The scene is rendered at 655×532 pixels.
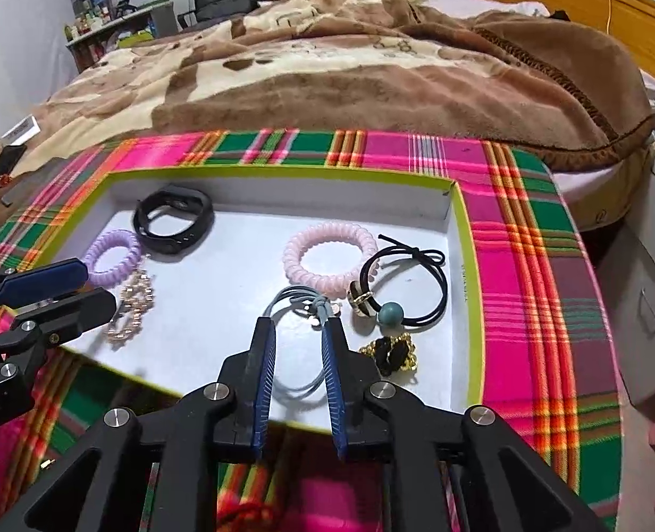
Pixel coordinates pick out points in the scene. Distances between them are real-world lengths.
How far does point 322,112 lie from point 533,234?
1.216ft

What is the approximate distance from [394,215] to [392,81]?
17.10 inches

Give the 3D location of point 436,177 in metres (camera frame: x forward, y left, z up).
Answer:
(0.194, -0.070, 0.055)

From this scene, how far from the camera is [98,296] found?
12.7cm

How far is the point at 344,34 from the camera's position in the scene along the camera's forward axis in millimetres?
783

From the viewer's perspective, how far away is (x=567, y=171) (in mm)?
423

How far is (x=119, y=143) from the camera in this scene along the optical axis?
343 millimetres

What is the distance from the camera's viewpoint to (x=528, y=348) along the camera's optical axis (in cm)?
15.2

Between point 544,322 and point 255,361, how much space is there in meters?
0.164

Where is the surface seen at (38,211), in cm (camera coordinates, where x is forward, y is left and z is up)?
(26.5, 33.4, 5.9)

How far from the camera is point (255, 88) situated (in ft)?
1.755

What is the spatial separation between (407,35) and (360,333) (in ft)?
3.208

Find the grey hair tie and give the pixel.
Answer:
(299, 342)

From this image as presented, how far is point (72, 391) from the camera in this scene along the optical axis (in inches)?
5.64

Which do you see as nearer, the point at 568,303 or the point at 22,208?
the point at 568,303

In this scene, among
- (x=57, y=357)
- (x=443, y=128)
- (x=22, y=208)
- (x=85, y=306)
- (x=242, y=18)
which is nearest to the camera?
(x=85, y=306)

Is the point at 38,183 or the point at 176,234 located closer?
the point at 176,234

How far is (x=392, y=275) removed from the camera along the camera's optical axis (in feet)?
0.620

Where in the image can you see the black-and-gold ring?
(392, 354)
